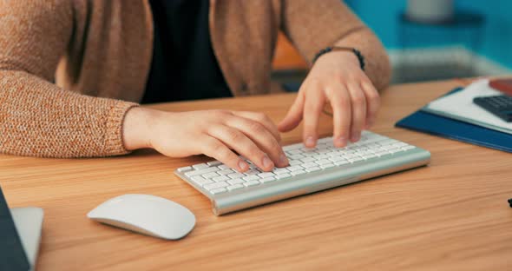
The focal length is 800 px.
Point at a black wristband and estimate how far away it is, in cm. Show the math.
Position in the image: (341, 49)
Opposite edges: (318, 51), (364, 56)
Size in pixels = sqrt((364 - 318)^2 + (56 - 51)^2) = 46 px
Real size ≈ 6.7 cm
Depth = focal length * real size / size in pixels = 800 * 6.7 / 46 = 116.5 cm
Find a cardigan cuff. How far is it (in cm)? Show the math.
Position in the image: (116, 128)
Opposite edges: (111, 155), (121, 101)
Size in pixels = sqrt((121 - 111)^2 + (155 - 101)^2) = 55 px
Real size ≈ 6.6 cm
Depth = focal length * real size / size in pixels = 800 * 6.6 / 55 = 96.0 cm
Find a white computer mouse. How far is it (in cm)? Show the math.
Position in the image: (146, 215)
Opposite edges: (90, 211), (194, 222)
Size in pixels = sqrt((194 - 90)^2 + (222 - 211)^2) = 105 px
Real size ≈ 10.3 cm
Depth = focal length * real size / size in pixels = 800 * 10.3 / 105 = 78.5 cm
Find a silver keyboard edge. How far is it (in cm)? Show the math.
Position in the image: (311, 181)
Opposite edges: (213, 202), (429, 157)
Size in pixels = sqrt((429 - 213)^2 + (202 - 157)^2) = 221 px
Real size ≈ 23.8 cm
Depth = focal length * real size / size in pixels = 800 * 23.8 / 221 = 86.2 cm
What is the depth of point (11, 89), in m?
0.99
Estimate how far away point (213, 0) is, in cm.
136.2
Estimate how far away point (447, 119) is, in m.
1.09
